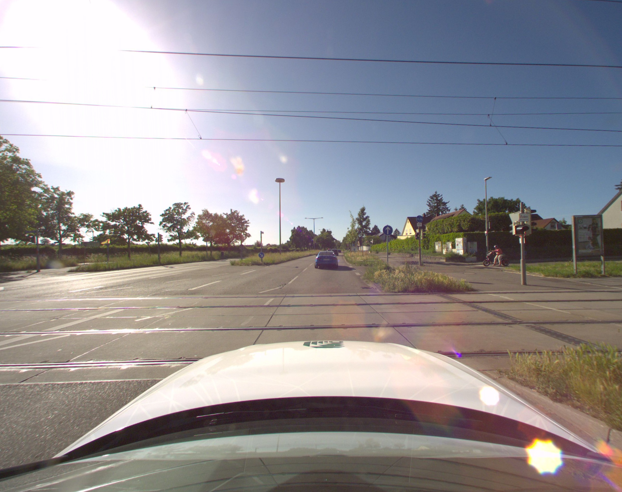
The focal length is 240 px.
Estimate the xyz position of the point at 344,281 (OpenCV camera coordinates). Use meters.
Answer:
(1.74, 1.75, 12.24)

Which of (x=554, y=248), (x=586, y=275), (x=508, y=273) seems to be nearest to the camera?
(x=586, y=275)

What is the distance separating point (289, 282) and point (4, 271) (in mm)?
25557

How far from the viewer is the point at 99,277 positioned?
15783 millimetres

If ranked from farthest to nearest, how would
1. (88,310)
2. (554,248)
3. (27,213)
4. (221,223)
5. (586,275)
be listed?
(221,223)
(27,213)
(554,248)
(586,275)
(88,310)

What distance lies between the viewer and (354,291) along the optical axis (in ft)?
30.5

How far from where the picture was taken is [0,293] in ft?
34.2

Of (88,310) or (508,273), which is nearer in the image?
(88,310)

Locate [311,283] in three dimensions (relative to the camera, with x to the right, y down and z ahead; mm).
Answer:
(47, 1742, 11340)

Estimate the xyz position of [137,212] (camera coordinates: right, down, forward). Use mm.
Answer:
(-28331, -5373, 41320)

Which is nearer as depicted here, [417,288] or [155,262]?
[417,288]

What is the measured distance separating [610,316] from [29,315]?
548 inches

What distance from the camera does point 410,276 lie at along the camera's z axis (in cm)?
1121

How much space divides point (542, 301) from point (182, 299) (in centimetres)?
1115

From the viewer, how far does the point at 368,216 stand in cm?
2678

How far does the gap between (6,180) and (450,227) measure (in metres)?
41.8

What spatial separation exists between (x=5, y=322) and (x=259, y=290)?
20.7ft

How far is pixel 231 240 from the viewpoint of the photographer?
6706cm

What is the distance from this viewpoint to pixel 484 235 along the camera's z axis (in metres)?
22.5

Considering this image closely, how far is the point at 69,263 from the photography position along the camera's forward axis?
26.7 m

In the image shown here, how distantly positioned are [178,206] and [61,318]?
48.1m

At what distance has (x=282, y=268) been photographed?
2074 centimetres

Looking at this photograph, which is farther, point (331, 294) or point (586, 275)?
point (586, 275)
